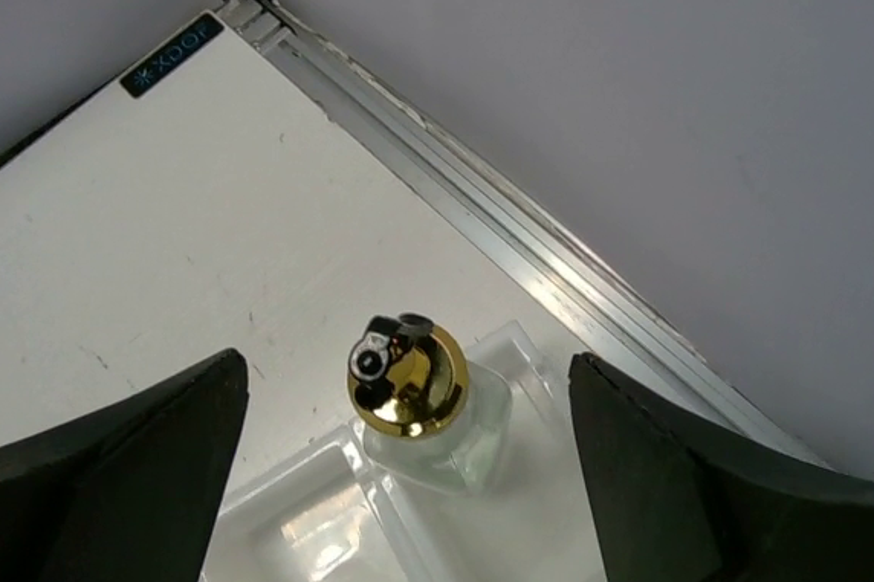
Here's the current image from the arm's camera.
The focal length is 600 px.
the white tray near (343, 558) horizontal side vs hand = Left
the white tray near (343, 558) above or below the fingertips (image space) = Below
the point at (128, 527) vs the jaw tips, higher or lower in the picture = Lower
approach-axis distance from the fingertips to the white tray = 3.8cm
